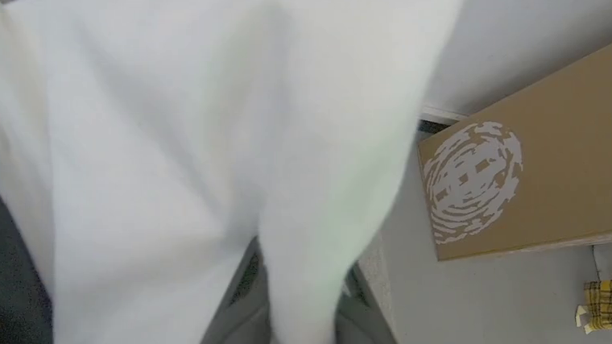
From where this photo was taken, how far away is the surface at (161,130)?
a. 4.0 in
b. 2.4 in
a
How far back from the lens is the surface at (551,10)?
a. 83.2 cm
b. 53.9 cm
b
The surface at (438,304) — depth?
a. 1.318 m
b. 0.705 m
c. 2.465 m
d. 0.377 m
b
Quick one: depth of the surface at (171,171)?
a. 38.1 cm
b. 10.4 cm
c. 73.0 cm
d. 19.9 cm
b
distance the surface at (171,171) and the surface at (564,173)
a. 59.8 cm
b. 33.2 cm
a
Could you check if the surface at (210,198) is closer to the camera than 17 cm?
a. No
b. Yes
b
